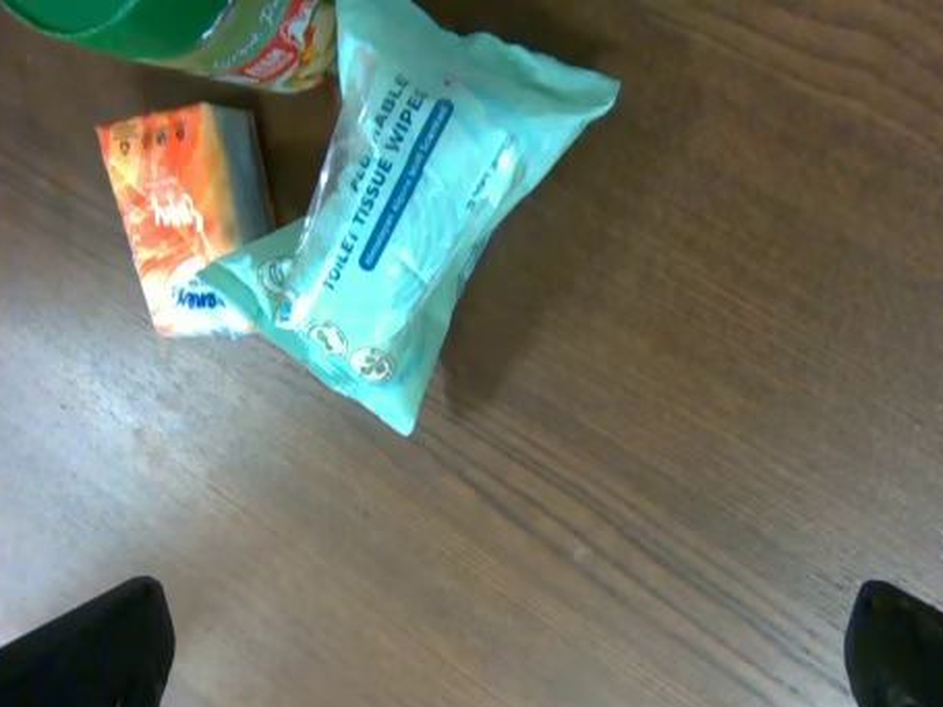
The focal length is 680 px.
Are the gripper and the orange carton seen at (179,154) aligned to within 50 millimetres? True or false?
False.
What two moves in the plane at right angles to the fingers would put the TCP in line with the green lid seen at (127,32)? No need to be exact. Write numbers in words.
Left eighty-six millimetres, up seventy-nine millimetres.
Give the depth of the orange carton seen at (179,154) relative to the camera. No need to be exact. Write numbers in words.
Two hundred sixteen millimetres.
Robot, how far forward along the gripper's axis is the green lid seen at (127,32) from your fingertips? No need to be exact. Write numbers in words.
Ninety-nine millimetres.
